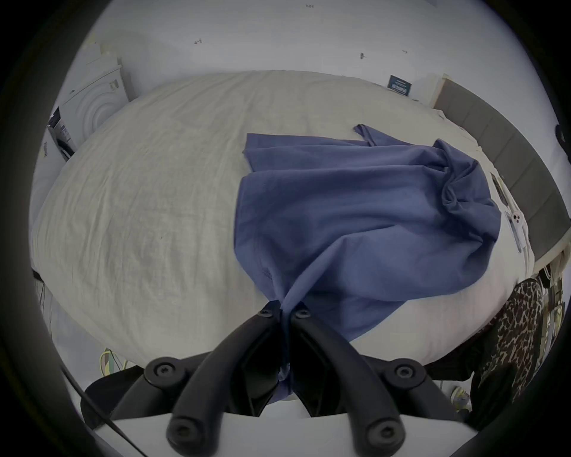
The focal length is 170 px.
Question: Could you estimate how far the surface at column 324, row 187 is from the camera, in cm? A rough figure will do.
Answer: around 16 cm

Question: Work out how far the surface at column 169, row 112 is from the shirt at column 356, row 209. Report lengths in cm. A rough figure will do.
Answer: around 47 cm

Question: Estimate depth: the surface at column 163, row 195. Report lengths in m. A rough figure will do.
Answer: around 0.16 m

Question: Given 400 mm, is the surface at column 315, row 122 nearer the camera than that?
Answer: yes

